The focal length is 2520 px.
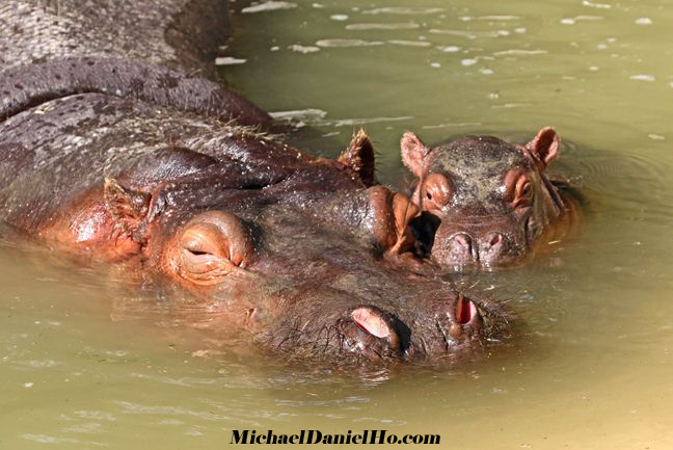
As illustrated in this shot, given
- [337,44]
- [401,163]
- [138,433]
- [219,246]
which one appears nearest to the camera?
[138,433]

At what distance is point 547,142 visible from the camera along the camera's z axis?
14539mm

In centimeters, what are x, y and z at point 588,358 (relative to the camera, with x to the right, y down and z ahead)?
(101, 53, 1012)

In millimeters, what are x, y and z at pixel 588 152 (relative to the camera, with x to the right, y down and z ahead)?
(1618, -467, 16187)

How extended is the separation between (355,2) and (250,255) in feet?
36.6

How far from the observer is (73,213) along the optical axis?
39.8 feet

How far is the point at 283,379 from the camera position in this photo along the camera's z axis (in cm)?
953

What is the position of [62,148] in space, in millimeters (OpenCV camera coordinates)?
(-1391, -391, 12805)

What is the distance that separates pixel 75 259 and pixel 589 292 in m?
2.45

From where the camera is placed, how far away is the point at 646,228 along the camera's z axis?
13648 millimetres

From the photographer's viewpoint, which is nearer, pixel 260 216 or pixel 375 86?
pixel 260 216

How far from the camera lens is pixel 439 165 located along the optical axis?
13.9 metres

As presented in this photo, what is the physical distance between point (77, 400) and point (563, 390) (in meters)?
1.84

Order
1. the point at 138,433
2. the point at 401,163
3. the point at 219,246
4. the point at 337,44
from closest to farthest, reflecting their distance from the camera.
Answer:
the point at 138,433 < the point at 219,246 < the point at 401,163 < the point at 337,44

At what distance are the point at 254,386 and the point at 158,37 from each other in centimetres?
761

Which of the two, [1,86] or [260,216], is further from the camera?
[1,86]

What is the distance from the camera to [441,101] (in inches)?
701

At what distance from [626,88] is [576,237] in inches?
175

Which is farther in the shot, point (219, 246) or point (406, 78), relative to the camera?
point (406, 78)

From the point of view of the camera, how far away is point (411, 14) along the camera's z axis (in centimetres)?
2095

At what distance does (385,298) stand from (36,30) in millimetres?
6504

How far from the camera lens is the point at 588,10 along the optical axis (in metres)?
20.9

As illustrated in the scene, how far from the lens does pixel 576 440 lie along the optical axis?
8.68 m
